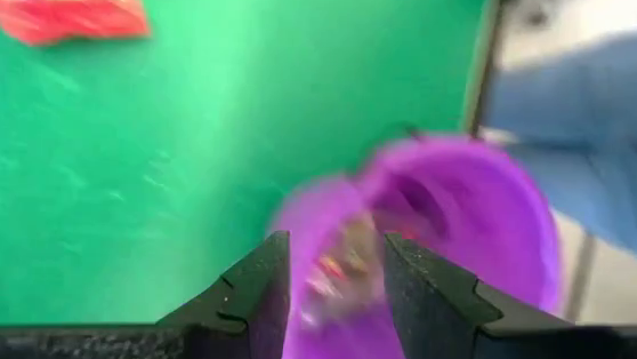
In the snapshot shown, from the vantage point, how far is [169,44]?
24.0 centimetres

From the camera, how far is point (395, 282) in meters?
0.094

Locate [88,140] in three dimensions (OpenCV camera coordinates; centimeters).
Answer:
(-14.4, -2.5, 22.6)

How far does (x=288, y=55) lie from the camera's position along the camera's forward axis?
27.4 cm

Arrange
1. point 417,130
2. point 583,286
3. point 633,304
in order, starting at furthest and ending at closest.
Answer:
point 633,304, point 583,286, point 417,130

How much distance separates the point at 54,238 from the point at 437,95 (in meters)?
0.315

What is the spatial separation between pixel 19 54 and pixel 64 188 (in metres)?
0.081

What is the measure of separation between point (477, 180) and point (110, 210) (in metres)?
0.226

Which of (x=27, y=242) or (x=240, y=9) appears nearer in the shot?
(x=27, y=242)

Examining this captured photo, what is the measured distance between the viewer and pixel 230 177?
0.870ft

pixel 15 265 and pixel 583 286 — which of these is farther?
pixel 583 286

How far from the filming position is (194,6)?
9.62 inches

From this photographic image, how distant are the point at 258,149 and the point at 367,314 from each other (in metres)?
0.147

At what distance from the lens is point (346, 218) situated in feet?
0.486

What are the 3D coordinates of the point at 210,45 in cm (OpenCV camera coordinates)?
(-7.4, -9.2, 25.1)

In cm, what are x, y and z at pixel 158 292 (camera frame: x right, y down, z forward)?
(-11.2, 7.8, 25.2)

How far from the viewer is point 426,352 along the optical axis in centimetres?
7.8

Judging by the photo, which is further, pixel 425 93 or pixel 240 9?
pixel 425 93

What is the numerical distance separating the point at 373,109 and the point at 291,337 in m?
0.209

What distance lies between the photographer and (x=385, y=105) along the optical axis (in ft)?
1.029

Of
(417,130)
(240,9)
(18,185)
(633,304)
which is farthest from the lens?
(633,304)

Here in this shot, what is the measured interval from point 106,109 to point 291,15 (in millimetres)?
144

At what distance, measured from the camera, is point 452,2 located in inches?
13.10
